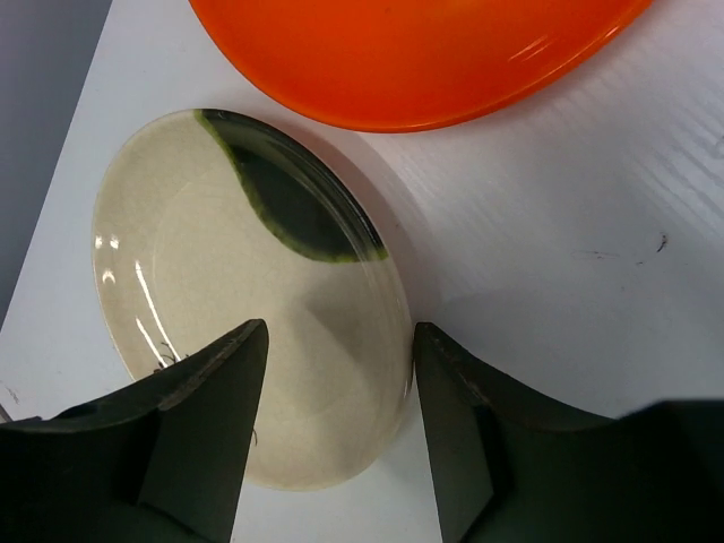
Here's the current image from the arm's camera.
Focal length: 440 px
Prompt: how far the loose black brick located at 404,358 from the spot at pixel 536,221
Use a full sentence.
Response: I don't see any loose black brick in this image.

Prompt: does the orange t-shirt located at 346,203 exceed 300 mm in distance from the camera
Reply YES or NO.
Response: This image doesn't seem to have an orange t-shirt in it.

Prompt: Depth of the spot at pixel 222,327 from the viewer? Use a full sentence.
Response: The depth of the spot at pixel 222,327 is 190 mm.

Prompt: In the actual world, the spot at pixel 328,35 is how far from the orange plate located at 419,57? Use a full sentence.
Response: The distance separating the spot at pixel 328,35 and the orange plate located at 419,57 is roughly 29 mm.

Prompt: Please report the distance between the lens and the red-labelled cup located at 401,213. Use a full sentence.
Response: No red-labelled cup in view, so I can't say.

